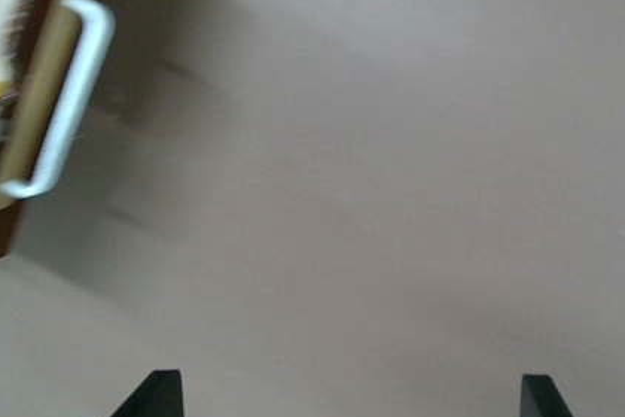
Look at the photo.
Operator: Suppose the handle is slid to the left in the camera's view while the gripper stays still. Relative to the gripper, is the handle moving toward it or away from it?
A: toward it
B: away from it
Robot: B
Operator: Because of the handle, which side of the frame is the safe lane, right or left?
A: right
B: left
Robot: A
